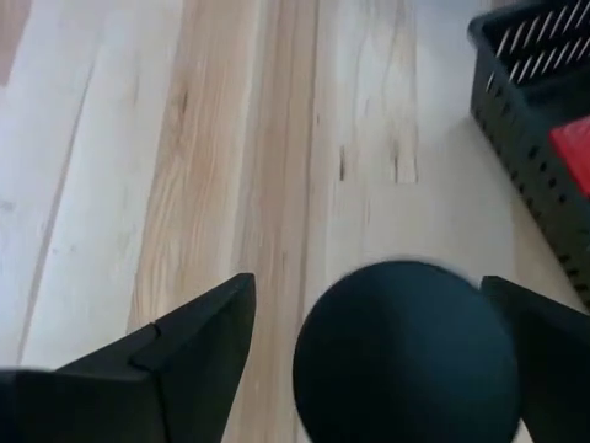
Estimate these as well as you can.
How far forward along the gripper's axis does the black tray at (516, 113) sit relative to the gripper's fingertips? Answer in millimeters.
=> 62
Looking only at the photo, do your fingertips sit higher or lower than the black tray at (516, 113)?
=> lower
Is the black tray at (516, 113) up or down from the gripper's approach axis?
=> up
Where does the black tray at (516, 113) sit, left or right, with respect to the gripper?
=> right
